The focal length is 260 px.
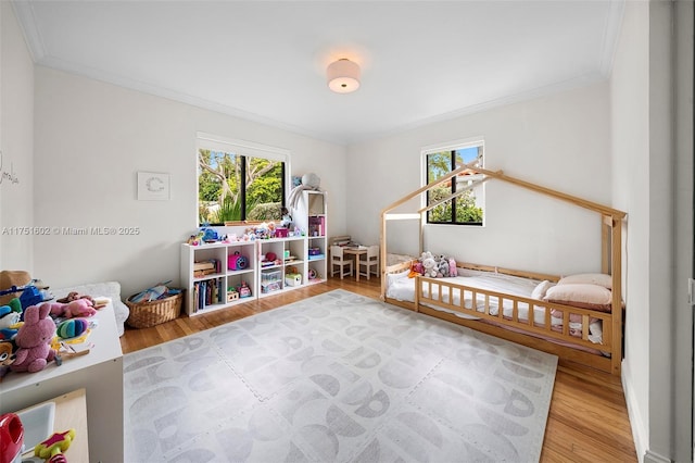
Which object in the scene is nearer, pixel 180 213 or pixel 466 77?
pixel 466 77

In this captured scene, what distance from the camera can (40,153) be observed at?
96.6 inches

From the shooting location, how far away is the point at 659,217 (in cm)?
116

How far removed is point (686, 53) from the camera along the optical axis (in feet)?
3.48

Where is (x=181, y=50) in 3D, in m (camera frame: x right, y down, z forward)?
(-1.45, -1.58, 2.31)

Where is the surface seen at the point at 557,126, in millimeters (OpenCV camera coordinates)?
(2396, -1195, 3016)

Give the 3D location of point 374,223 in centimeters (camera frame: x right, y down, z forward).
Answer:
(50, -15, 499)

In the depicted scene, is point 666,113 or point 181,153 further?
point 181,153

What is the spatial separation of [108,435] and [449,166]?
4.32 metres

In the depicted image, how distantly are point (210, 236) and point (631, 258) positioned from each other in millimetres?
3984

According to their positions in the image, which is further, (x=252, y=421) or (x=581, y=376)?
(x=581, y=376)

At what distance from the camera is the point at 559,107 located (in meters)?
2.99

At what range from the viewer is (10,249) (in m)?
1.89

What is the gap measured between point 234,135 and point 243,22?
1934 millimetres

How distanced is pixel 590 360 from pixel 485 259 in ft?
5.56

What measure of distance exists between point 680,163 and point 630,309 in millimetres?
1091

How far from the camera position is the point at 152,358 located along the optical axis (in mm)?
2154

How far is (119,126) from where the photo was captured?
2867mm

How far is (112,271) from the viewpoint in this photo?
2879 mm

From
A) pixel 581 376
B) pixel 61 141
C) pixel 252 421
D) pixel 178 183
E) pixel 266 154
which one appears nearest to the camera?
pixel 252 421

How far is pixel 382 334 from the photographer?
254 cm

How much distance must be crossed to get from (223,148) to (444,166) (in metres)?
3.28

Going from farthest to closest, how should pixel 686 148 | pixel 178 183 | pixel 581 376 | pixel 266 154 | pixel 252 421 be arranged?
pixel 266 154
pixel 178 183
pixel 581 376
pixel 252 421
pixel 686 148
